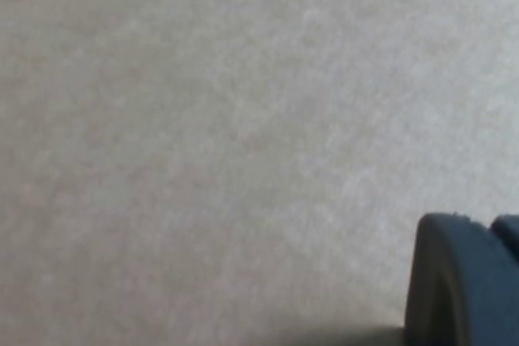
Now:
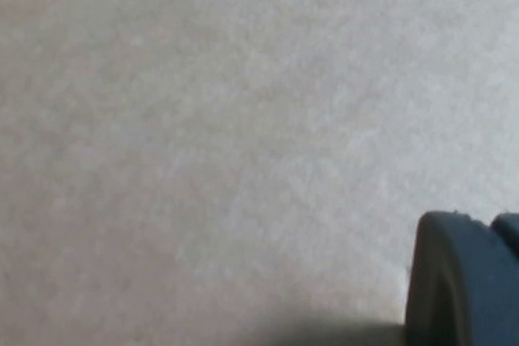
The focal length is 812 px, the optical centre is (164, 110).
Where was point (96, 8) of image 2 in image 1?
[77, 73]
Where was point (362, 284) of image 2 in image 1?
[366, 336]
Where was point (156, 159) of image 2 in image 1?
[144, 223]
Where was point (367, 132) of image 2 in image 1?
[363, 173]
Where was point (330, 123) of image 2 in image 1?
[323, 167]
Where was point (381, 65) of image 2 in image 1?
[373, 101]
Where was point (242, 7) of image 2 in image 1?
[226, 56]
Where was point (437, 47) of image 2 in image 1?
[432, 76]
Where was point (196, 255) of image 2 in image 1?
[190, 320]
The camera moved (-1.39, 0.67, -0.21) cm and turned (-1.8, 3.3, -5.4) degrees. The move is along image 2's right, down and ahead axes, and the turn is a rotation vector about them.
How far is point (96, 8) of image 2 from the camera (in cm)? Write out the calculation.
Same point in image 1: (77, 73)
Lens distortion: small
Corrected for the turn = (77, 73) rotated by (1.8, -3.3, 5.4) degrees = (34, 37)
Shift in x = 34 − 96 = -62 px
Pixels from centre = 34 − 164 = -130 px
Depth = (focal length × move right − pixels from centre × move ahead) / shift = (812 × (-1.39) − (-130) × (-0.21)) / (-62) = (-1128.68 − 27.3) / (-62) = -1155.98 / (-62) = 18.6 cm
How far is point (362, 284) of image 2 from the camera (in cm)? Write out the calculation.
Same point in image 1: (366, 336)
Lens distortion: small
Corrected for the turn = (366, 336) rotated by (1.8, -3.3, 5.4) degrees = (295, 322)
Shift in x = 295 − 362 = -67 px
Pixels from centre = 295 − 164 = 131 px
Depth = (focal length × move right − pixels from centre × move ahead) / shift = (812 × (-1.39) − 131 × (-0.21)) / (-67) = (-1128.68 − (-27.51)) / (-67) = -1101.17 / (-67) = 16.4 cm
